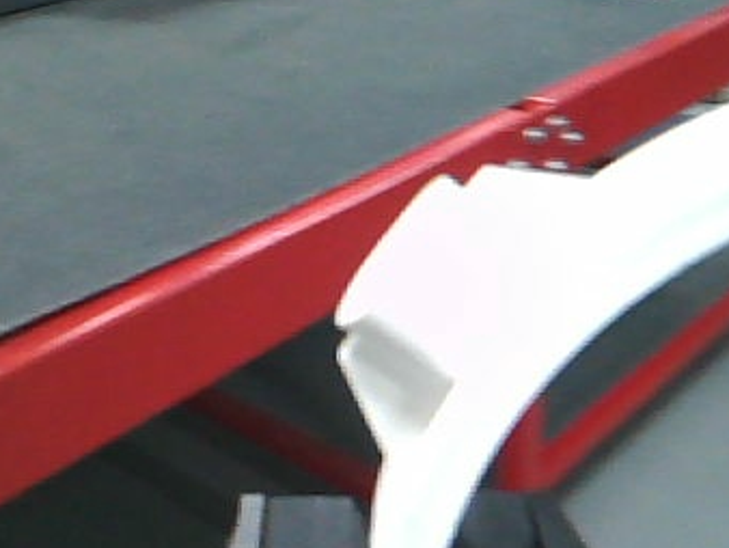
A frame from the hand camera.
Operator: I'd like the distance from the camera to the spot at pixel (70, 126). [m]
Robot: The spot at pixel (70, 126) sits about 1.140 meters away.
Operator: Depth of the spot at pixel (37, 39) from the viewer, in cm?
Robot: I'd say 145.1 centimeters.
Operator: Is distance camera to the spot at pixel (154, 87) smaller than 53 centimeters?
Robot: no
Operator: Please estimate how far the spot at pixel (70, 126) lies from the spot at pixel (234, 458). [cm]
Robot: Looks like 91.2 centimeters.
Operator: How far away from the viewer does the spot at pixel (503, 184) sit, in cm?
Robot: That's 11.5 centimeters.
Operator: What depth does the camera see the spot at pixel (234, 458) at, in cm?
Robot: It's 190.9 centimeters away.
